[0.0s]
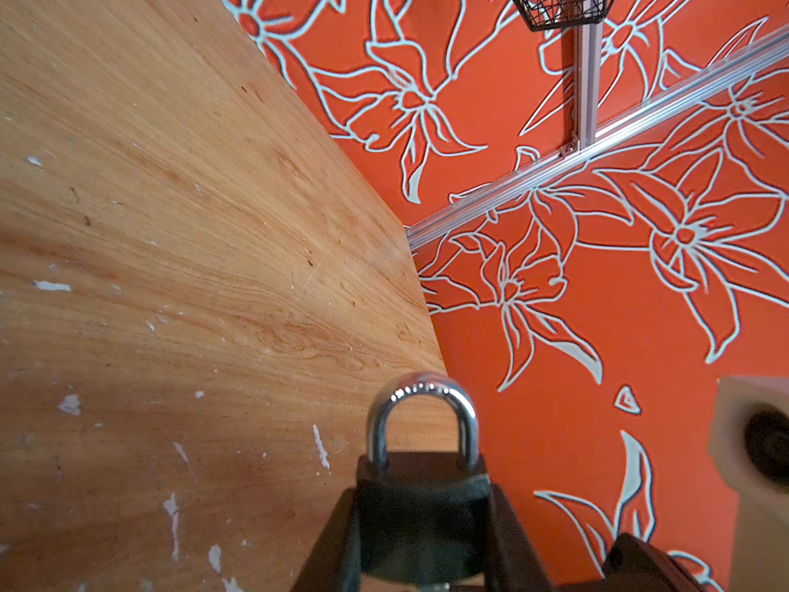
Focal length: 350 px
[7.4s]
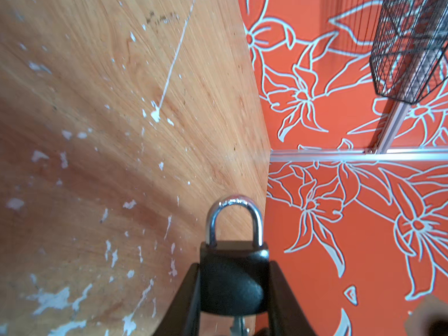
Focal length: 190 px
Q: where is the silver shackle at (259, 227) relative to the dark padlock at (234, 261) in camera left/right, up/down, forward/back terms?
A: Right 0.011m, up 0.013m, forward 0.003m
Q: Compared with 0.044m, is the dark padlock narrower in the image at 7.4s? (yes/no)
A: Yes
